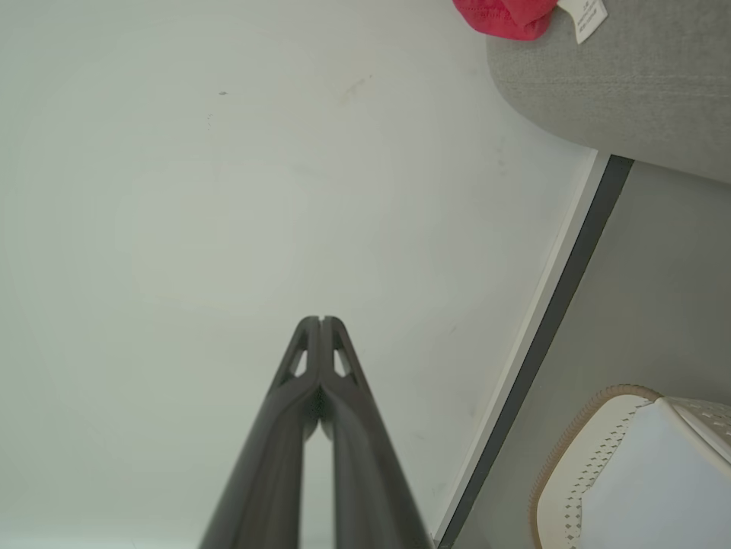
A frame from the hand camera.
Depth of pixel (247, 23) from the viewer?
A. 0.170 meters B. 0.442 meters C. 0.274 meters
B. 0.442 meters
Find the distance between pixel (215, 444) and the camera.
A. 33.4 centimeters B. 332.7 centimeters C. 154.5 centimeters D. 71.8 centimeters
D. 71.8 centimeters
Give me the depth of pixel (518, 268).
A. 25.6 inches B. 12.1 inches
A. 25.6 inches
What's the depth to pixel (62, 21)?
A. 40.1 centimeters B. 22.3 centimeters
A. 40.1 centimeters
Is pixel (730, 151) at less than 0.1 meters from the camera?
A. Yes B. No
B. No
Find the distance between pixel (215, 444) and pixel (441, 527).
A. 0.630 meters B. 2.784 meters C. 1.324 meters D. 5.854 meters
A. 0.630 meters
